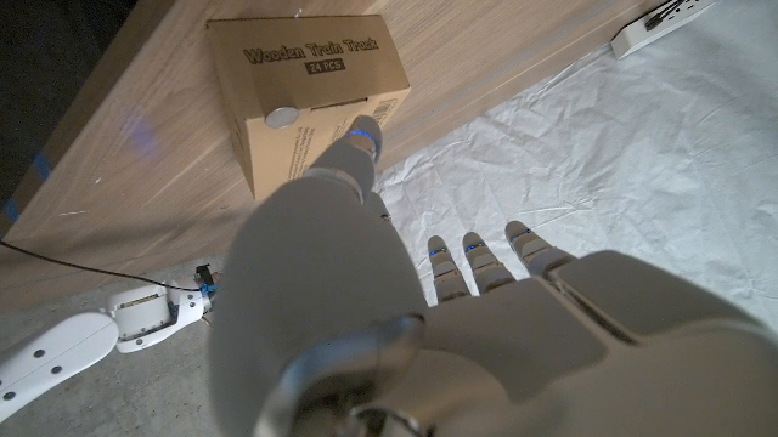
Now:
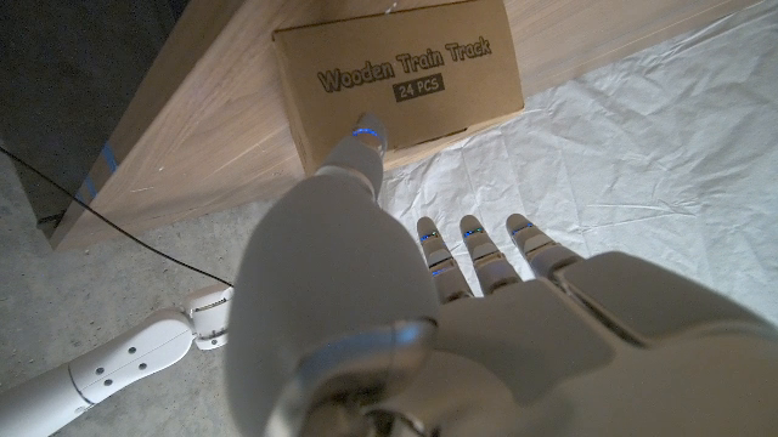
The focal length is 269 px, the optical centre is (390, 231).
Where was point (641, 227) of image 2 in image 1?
[556, 226]
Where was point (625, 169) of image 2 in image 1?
[533, 180]
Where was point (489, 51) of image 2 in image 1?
[376, 47]
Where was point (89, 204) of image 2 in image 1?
[6, 237]
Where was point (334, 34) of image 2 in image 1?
[256, 26]
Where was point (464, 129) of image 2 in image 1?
[365, 98]
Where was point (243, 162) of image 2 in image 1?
[186, 182]
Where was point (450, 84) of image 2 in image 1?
[349, 66]
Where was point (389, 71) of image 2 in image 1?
[301, 53]
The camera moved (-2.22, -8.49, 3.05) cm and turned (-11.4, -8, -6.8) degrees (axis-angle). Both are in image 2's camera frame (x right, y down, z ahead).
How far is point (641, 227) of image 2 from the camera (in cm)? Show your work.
Same point in image 1: (556, 226)
Lens distortion: small
With the camera's turn undone = (556, 226) rotated by (11.4, 8, 6.8) degrees = (619, 193)
Parallax in y = 193 - 227 = -34 px
Pixels from centre = 193 - 231 = -38 px
Depth = (focal length * move down - pixels from centre * move ahead) / parallax = (269 * (-8.49) - (-38) * 3.05) / (-34) = (-2283.81 - (-115.9)) / (-34) = -2167.91 / (-34) = 63.8 cm
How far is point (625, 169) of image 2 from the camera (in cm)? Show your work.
Same point in image 1: (533, 180)
Lens distortion: small
With the camera's turn undone = (533, 180) rotated by (11.4, 8, 6.8) degrees = (605, 137)
Parallax in y = 137 - 169 = -32 px
Pixels from centre = 137 - 231 = -94 px
Depth = (focal length * move down - pixels from centre * move ahead) / parallax = (269 * (-8.49) - (-94) * 3.05) / (-32) = (-2283.81 - (-286.7)) / (-32) = -1997.11 / (-32) = 62.4 cm
